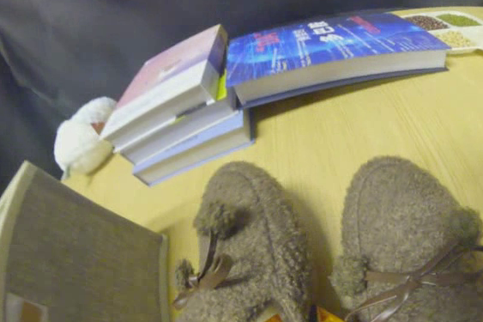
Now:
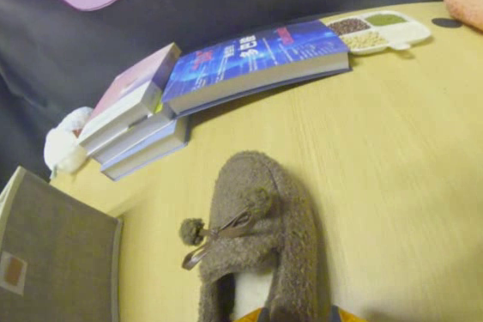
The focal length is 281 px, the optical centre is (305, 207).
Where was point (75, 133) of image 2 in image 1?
[95, 126]
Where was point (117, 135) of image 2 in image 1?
[159, 127]
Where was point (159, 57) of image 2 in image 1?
[206, 39]
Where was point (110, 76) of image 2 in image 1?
[135, 63]
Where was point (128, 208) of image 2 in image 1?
[174, 220]
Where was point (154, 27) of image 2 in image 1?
[186, 11]
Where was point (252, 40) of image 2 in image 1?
[325, 26]
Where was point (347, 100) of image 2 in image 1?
[457, 103]
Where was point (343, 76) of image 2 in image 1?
[440, 76]
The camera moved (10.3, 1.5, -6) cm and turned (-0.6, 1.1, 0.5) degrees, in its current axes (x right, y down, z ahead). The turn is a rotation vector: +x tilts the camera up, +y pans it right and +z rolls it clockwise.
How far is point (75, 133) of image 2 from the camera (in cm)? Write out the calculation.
Same point in image 1: (95, 126)
Lens distortion: too large to triangulate
Depth ≈ 41.3 cm
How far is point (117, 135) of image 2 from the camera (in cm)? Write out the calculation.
Same point in image 1: (159, 127)
Lens distortion: too large to triangulate
Depth ≈ 32.4 cm
